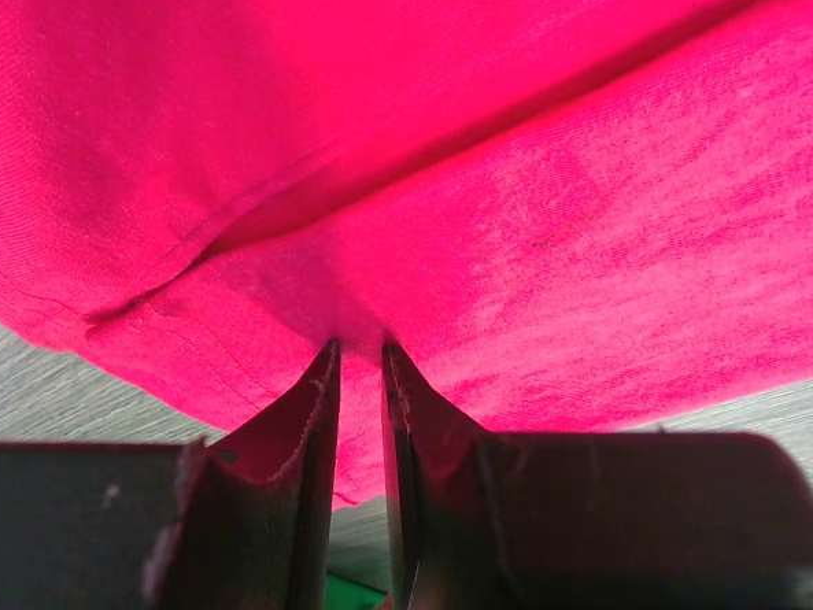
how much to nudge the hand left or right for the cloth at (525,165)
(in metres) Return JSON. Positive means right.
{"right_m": 0.031}
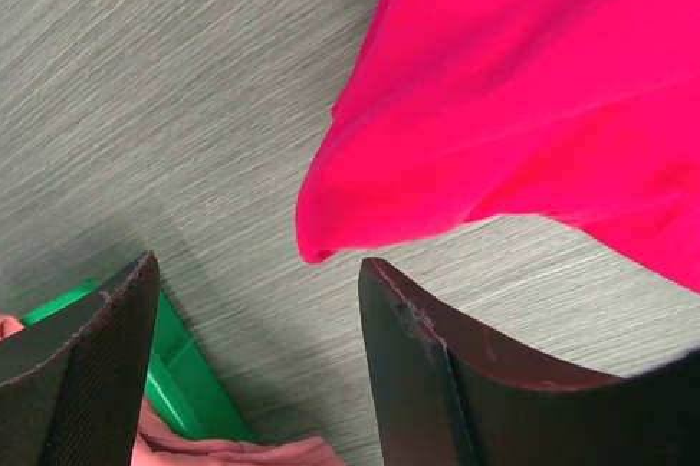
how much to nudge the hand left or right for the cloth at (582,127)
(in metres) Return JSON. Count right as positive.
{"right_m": 0.124}
